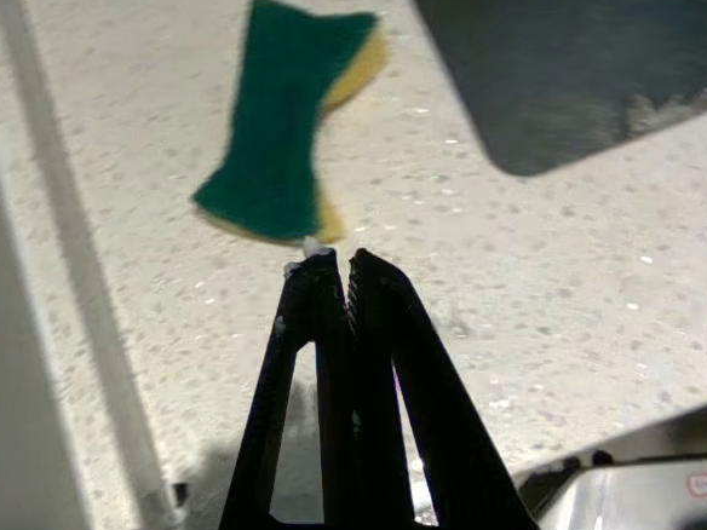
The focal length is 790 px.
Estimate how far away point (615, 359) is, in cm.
26.9
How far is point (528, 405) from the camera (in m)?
0.27
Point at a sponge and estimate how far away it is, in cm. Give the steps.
Pixel: (310, 52)
Edges: (263, 238), (315, 16)
Span in the image = sqrt((315 - 263)^2 + (238 - 16)^2) = 228 px
Real span: about 8.8 cm
Distance from the camera = focal length * real span / span in the image = 790 * 8.8 / 228 = 30.5 cm
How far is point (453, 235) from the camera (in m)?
0.28
